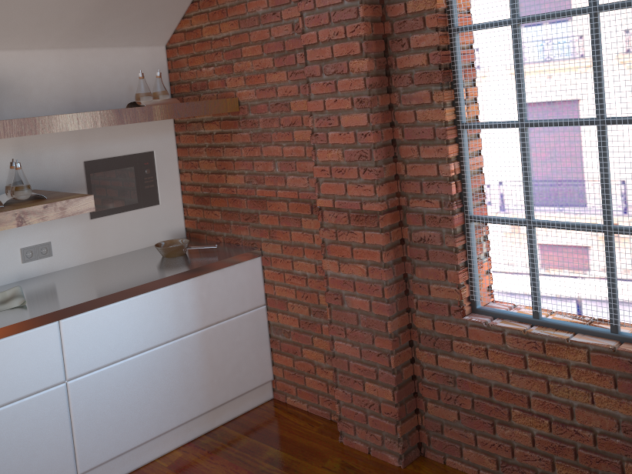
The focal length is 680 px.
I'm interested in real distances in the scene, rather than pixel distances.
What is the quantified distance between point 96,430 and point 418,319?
154 centimetres

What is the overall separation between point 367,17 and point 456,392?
167 cm

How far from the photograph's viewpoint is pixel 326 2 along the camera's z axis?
2.90 metres

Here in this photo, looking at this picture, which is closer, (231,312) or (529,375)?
(529,375)

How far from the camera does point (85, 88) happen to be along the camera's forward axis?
371 cm

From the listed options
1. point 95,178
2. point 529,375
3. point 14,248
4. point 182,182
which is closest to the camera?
point 529,375

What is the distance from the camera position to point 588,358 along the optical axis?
8.57 ft

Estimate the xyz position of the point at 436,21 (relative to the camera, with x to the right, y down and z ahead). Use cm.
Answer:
(50, -88, 269)

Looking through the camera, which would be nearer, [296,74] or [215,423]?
[296,74]

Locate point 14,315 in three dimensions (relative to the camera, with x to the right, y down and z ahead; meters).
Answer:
(-1.31, 0.33, 3.00)

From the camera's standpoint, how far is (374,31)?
2837 millimetres

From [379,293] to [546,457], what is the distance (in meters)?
0.90

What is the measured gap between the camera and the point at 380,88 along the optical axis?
2913 millimetres

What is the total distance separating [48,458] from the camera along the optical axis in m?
3.06

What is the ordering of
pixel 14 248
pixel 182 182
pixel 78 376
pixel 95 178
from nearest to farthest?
pixel 78 376
pixel 14 248
pixel 95 178
pixel 182 182

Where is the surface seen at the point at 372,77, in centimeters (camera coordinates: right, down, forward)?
(24, -68, 285)

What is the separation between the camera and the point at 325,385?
3.67m

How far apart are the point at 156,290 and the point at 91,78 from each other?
1304 mm

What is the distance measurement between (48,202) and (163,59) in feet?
4.68

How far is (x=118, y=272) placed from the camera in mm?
3562

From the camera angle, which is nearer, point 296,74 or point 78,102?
point 296,74

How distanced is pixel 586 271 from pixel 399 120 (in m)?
3.79

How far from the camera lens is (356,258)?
3.12 m
